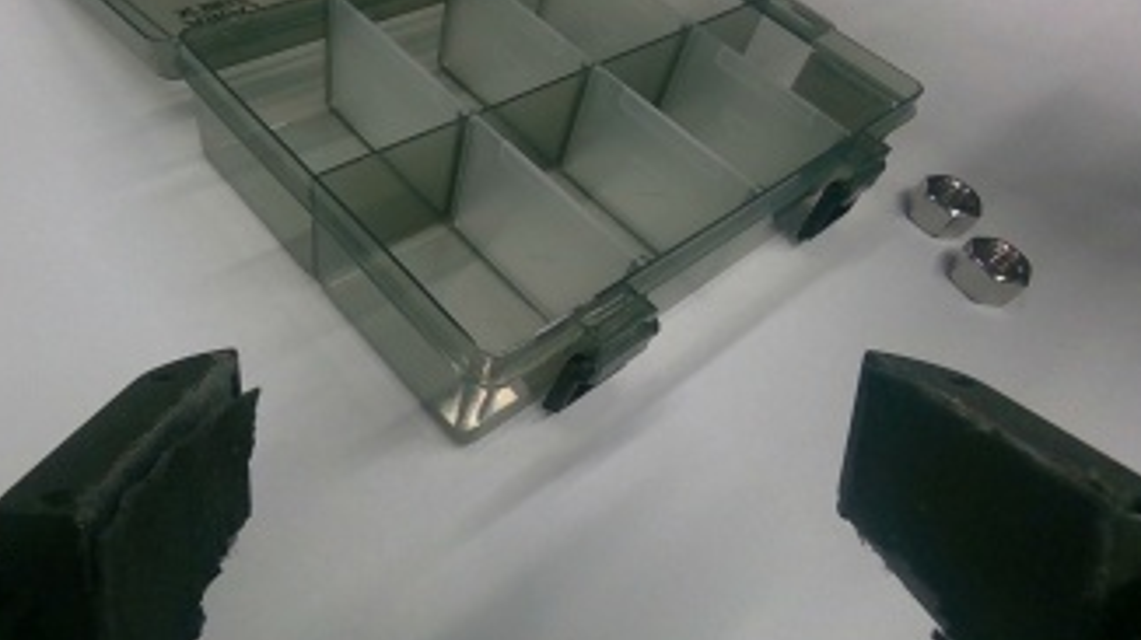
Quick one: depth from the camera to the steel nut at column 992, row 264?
Around 25.1 cm.

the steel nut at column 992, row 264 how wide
I'd put it at 2.2 cm.

